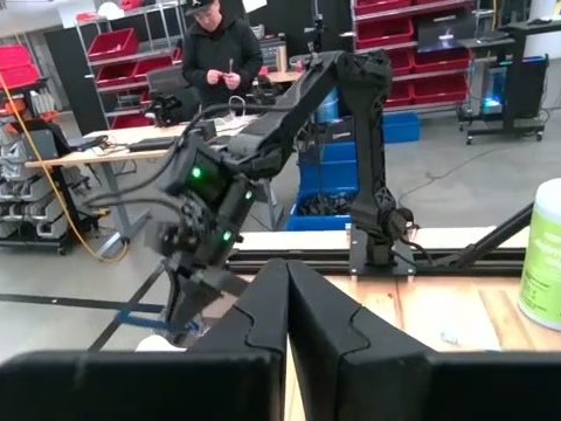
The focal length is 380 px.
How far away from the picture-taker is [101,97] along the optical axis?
4716mm

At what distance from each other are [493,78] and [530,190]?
4.820 feet

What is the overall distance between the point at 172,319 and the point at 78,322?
6.360 feet

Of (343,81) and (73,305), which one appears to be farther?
(73,305)

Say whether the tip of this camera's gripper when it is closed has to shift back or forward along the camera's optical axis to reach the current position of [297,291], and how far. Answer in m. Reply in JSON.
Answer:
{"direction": "back", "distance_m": 0.024}

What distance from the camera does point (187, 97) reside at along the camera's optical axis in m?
2.876

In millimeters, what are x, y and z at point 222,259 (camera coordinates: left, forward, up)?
(73, 470, -61)

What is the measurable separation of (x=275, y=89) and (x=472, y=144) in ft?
7.271

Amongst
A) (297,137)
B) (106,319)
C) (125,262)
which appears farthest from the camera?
(125,262)

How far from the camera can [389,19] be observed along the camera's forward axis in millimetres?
3946

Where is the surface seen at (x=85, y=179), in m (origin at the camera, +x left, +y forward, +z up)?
(1.752, 3.268, 0.279)

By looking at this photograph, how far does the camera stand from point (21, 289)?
2.408m

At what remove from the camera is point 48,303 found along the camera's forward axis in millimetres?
2241

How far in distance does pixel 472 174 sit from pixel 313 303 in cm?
343.7

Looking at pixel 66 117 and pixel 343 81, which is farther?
pixel 66 117

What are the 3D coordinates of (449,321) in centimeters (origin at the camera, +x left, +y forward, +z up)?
(-28.1, 65.2, -18.5)

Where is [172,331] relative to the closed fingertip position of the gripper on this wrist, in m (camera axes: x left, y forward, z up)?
(0.142, 0.367, -0.136)

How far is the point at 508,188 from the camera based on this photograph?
2.867m

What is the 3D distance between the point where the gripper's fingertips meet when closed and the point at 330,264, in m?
0.720

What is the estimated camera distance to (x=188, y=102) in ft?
9.417

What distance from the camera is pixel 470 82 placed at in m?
3.934

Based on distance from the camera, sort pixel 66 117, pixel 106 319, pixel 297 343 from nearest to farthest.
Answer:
pixel 297 343
pixel 106 319
pixel 66 117

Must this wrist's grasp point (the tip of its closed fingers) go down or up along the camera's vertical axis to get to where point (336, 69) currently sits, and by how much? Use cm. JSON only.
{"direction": "up", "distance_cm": 22.3}

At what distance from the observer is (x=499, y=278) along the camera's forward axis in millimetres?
732

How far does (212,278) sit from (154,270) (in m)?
2.182

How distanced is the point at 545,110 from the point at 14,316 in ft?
15.791

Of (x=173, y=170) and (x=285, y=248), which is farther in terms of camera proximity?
(x=285, y=248)
